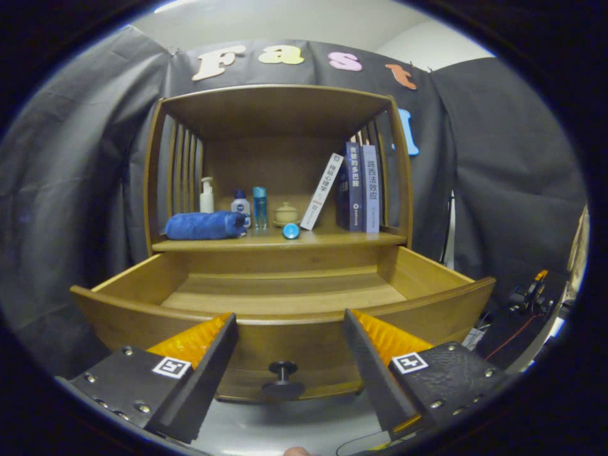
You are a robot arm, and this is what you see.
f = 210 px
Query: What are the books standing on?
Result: They are standing on a wooden shelf.
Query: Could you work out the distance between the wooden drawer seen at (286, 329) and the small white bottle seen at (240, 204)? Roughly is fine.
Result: 534 millimeters.
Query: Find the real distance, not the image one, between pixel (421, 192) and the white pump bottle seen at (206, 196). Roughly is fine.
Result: 879 millimeters.
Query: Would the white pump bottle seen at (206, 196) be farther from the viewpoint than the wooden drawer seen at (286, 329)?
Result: Yep.
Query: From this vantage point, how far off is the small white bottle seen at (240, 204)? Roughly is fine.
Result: 615 millimeters.
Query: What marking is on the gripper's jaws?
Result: Each side has a square black-and-white marker on it.
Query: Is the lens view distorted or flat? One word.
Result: Distorted
